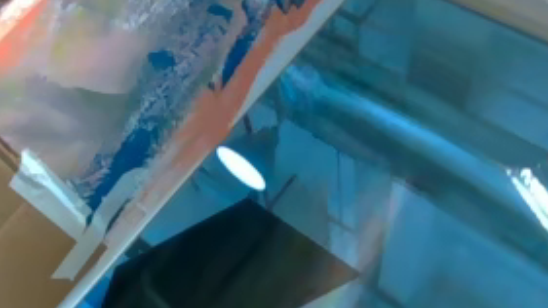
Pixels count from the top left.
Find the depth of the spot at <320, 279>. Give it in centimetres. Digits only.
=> 92.1
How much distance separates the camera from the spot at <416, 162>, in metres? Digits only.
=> 2.892
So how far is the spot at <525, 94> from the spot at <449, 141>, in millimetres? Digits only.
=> 340
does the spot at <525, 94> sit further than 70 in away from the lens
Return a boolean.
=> true
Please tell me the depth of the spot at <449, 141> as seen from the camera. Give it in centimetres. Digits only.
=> 279.1
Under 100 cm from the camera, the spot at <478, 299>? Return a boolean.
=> false
